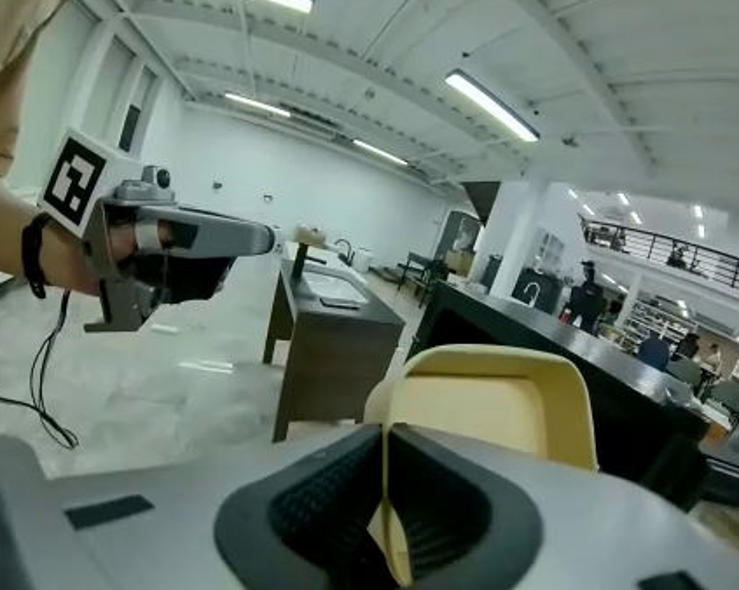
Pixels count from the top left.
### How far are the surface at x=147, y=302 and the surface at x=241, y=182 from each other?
236.2 inches

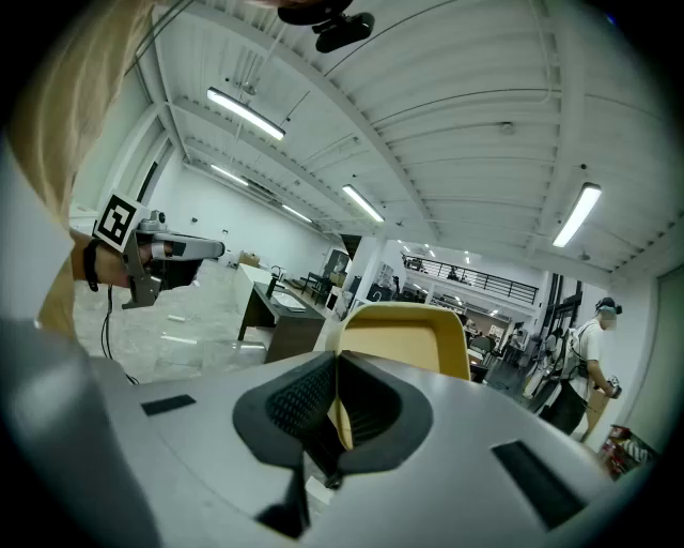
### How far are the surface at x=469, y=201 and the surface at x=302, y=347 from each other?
113.0 inches

